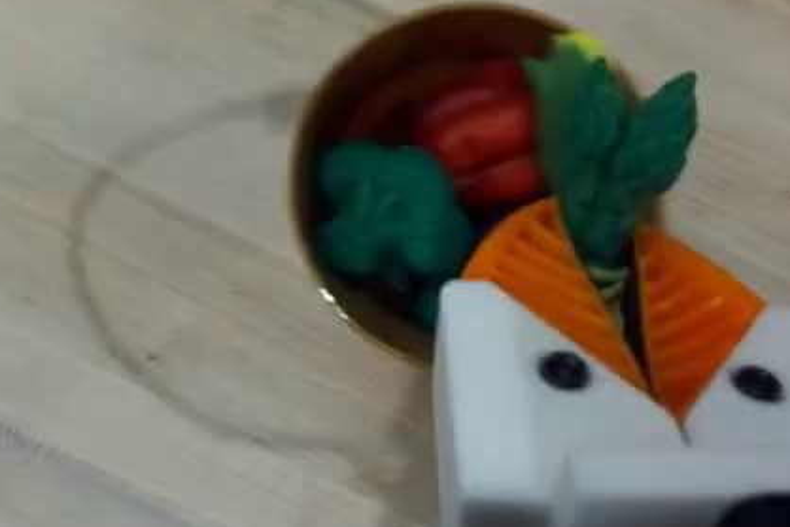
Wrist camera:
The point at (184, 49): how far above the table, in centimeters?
0.0
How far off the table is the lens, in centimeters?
33.7
